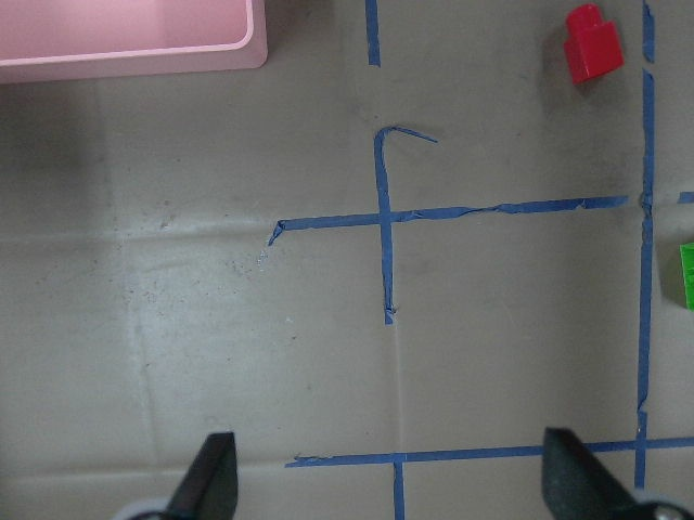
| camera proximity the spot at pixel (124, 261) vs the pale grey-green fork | Not found |
| the spot at pixel (265, 46) distance from lens | 16.3 in |
| red block (x, y) | (592, 44) |
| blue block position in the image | Blue block not found |
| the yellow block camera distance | No yellow block in view |
| depth of the spot at pixel (81, 79) | 17.7 in |
